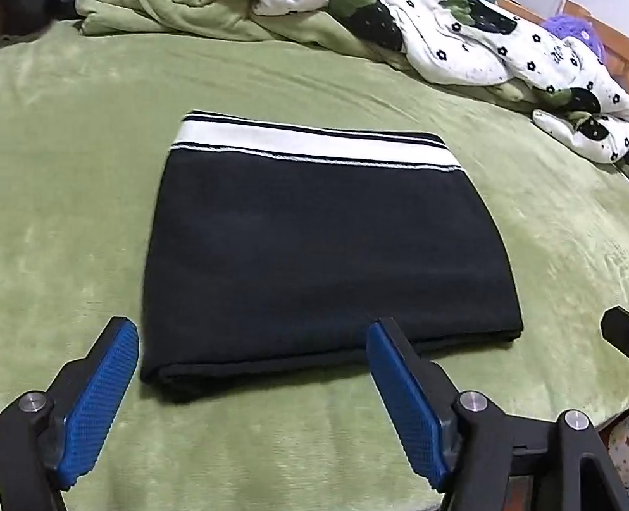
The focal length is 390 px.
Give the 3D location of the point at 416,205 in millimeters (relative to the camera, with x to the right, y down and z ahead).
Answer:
(101, -47, 371)

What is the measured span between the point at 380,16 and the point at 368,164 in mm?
575

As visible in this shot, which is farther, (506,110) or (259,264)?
(506,110)

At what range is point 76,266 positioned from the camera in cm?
27.9

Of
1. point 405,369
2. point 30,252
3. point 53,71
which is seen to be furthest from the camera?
point 53,71

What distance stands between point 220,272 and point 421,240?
179mm

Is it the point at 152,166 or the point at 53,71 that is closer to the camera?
the point at 152,166

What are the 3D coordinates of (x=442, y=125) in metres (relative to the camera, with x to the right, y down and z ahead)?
(0.235, -0.226, 0.646)

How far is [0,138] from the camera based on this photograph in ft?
1.203

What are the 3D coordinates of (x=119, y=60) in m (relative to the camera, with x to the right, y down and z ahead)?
(-0.347, -0.356, 0.579)

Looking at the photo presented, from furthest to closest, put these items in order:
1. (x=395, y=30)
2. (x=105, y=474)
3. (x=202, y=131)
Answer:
1. (x=395, y=30)
2. (x=202, y=131)
3. (x=105, y=474)

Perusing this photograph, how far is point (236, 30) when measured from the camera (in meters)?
0.733

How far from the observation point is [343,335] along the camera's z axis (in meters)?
0.262

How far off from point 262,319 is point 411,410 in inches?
7.02

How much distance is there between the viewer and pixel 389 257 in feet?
1.053

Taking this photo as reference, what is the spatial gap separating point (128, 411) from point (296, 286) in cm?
14.6

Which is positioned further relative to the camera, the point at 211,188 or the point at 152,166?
the point at 152,166

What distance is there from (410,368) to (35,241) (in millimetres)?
334

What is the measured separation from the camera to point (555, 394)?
30.8cm

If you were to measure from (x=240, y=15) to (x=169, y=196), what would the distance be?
62.2 centimetres

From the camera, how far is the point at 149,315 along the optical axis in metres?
0.240

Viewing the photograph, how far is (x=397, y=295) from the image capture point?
296 mm

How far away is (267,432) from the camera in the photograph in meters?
0.235
